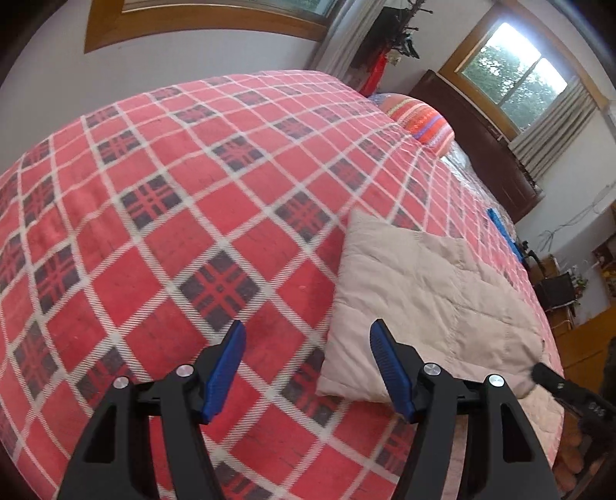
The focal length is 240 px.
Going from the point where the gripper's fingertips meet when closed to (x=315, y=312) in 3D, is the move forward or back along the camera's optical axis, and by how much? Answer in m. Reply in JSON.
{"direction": "forward", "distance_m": 0.036}

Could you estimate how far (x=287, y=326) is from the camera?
0.153 metres

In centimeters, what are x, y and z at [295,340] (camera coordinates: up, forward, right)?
(-5.2, 15.1, -0.8)

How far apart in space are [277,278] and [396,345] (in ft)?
0.326

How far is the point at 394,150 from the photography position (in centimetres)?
36.5

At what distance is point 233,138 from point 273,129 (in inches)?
2.30

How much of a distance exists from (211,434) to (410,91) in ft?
8.829

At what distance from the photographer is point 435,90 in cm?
160.8

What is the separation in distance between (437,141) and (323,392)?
129.7 centimetres

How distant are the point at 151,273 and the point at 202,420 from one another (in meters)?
0.106

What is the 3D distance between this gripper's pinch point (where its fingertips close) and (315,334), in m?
0.032

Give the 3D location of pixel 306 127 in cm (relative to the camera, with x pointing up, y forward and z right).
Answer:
(17.9, 28.1, -0.1)

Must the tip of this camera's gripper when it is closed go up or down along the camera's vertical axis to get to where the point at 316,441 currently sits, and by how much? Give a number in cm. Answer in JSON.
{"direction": "down", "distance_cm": 8.1}

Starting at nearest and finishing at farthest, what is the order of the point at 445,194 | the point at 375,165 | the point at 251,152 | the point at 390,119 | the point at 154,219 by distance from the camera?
the point at 154,219 → the point at 251,152 → the point at 375,165 → the point at 445,194 → the point at 390,119

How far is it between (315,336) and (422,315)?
8.4 cm

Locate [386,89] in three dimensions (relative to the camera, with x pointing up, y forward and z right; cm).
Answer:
(179.1, 188.3, 82.1)

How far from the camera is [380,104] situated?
1.003 meters

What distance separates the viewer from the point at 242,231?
171mm

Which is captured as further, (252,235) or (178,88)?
(178,88)

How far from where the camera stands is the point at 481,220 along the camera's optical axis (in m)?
0.413

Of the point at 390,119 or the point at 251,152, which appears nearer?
the point at 251,152

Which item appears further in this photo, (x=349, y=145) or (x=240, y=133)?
(x=349, y=145)

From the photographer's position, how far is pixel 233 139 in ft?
0.707

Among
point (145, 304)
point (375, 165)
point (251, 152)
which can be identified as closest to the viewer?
point (145, 304)

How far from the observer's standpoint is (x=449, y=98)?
1.580m

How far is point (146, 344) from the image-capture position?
0.110m

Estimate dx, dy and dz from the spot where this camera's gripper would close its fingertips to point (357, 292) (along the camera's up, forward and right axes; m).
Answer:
(0.015, 0.026, 0.034)
